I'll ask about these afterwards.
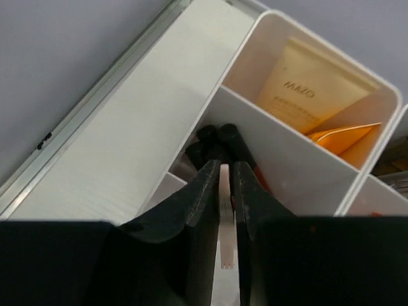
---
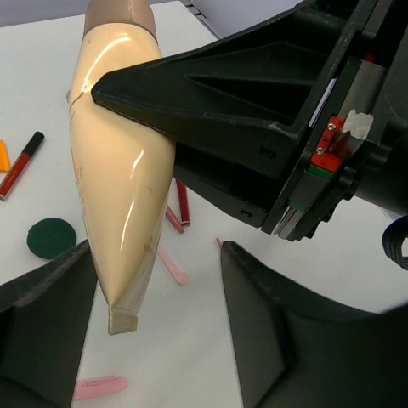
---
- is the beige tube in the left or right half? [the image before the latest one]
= right
